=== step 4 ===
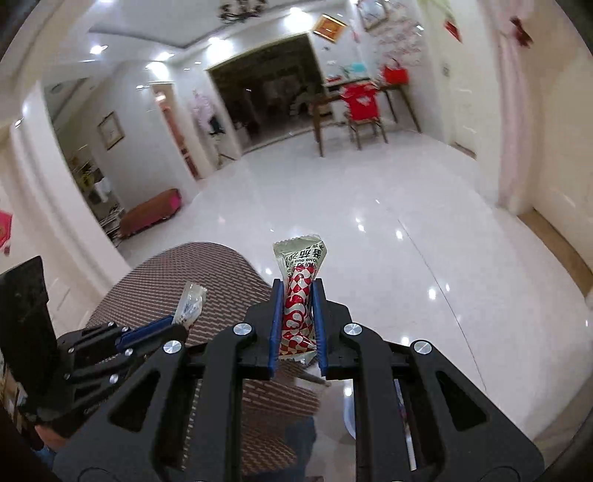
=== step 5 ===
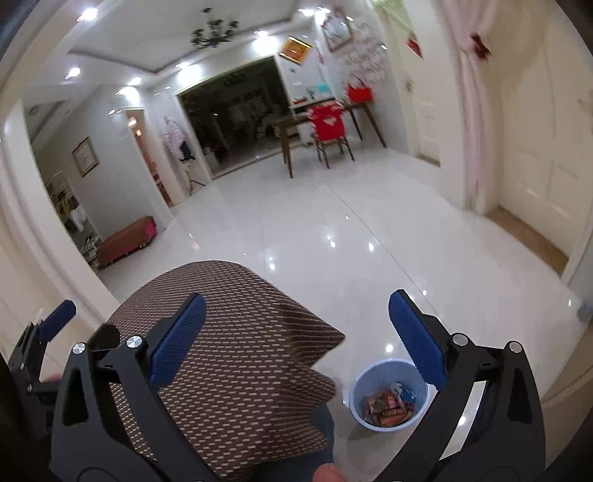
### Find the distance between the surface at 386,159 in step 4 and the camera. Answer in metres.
2.25 m

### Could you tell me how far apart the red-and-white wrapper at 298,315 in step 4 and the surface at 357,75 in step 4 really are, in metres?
4.67 m

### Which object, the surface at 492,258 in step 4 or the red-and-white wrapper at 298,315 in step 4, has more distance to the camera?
the surface at 492,258 in step 4

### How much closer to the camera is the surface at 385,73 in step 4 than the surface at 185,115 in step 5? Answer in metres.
1.49 m

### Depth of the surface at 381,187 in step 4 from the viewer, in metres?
1.83 m

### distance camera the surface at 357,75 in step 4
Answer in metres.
3.53 m

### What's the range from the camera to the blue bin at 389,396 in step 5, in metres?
0.61 m

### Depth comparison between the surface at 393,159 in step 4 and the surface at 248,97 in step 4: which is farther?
the surface at 248,97 in step 4

